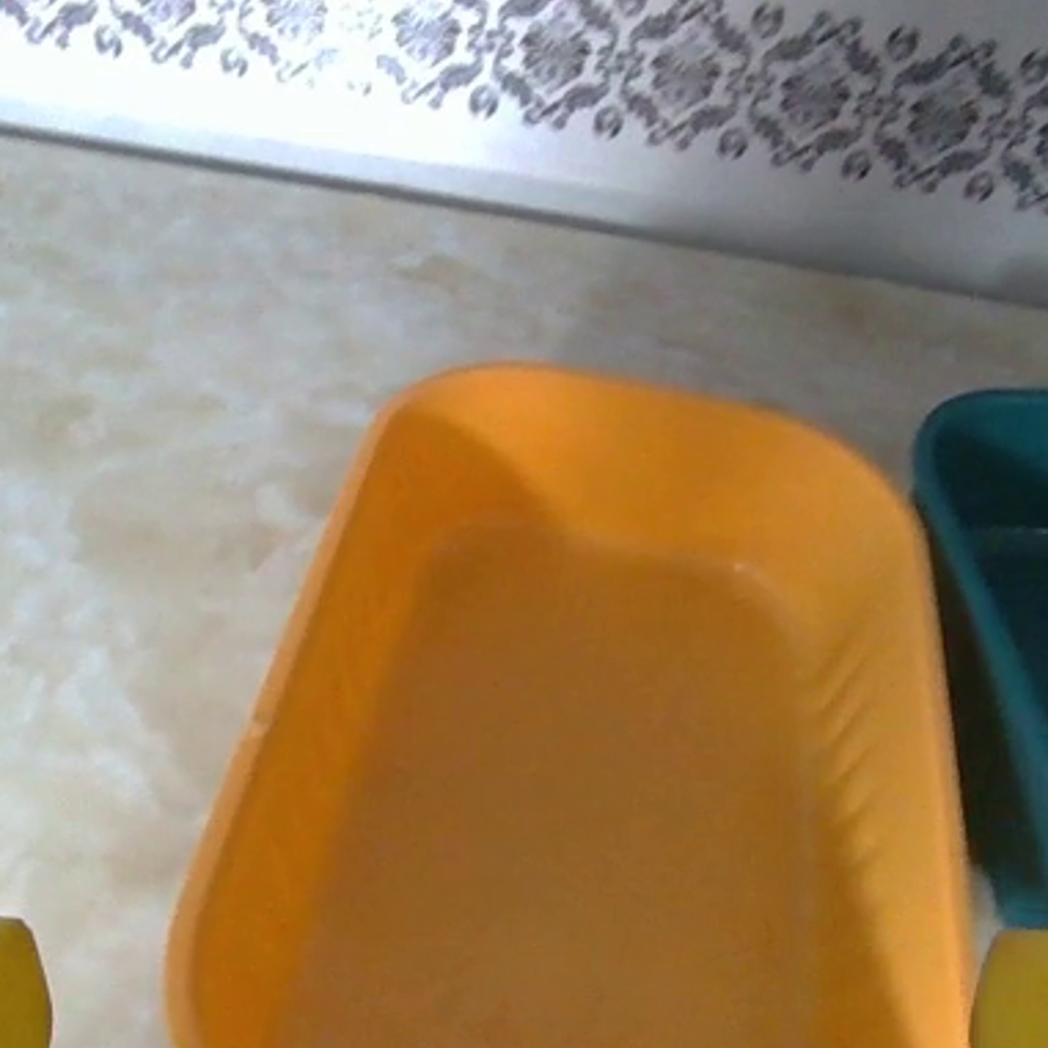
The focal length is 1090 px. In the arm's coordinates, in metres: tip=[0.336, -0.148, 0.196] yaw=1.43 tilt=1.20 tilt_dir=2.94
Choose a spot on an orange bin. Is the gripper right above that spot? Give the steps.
Orange bin: pixel (576, 829)
Going straight down, the gripper lands: below the image
Error right in the image ≈ 0.047 m
Error up in the image ≈ 0.120 m
Image right, in the arm's axes = (cos(yaw), sin(yaw)) = (cos(1.43), sin(1.43)) = (0.140, 0.990)
Image up, in the arm's axes = (-sin(yaw), cos(yaw)) = (-0.990, 0.140)
Move = error right · image right + error up · image up = 0.047 · (0.140, 0.990) + 0.120 · (-0.990, 0.140) = (-0.112, 0.063) m
Target = tip + move = (0.336, -0.148) + (-0.112, 0.063) = (0.224, -0.085) m
Length of the move = √((-0.112)² + 0.063²) = 0.129 m
Lined up (within 0.02 m)? 0.129 ≥ 0.02, so no
